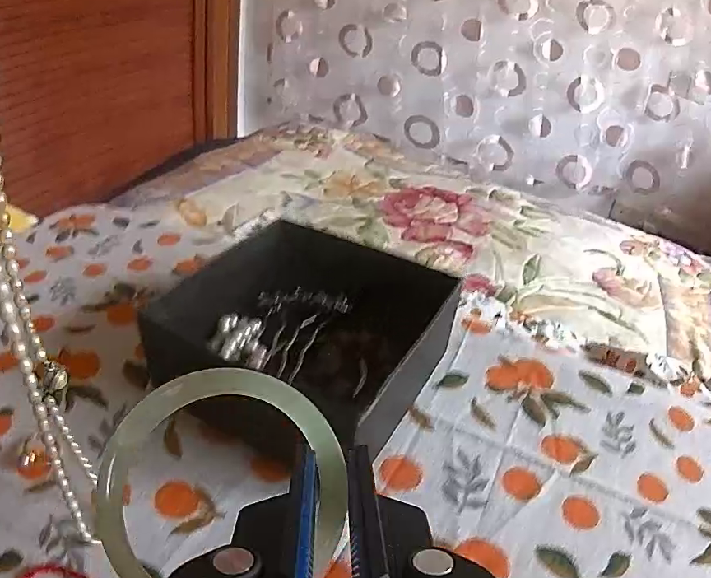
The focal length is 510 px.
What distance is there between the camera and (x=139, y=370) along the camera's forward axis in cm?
27.6

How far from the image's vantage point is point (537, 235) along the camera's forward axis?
1.104m

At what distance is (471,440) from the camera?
254 mm

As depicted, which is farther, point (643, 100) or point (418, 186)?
point (643, 100)

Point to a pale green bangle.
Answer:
[137,441]

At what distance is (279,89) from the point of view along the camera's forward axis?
2.195m

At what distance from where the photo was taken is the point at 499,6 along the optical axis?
168.3 cm

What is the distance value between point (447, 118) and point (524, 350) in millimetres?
1851

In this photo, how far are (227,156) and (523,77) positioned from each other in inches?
48.61

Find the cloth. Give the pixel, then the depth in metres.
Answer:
[582, 524], 0.212 metres

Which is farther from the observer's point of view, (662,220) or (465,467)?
(662,220)

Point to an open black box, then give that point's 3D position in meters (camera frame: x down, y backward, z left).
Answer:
[417,351], at (0.028, -0.233, -0.029)

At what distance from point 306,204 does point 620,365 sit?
720mm

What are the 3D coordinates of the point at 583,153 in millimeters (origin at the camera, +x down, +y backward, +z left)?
(-553, -1831, -907)

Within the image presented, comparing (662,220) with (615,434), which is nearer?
(615,434)

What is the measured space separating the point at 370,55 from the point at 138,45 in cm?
118.5

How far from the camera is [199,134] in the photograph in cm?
134.6

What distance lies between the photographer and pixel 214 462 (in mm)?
227

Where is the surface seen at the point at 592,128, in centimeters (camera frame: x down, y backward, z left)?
(-64.2, -177.0, -92.6)

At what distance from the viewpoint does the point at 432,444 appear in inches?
9.86
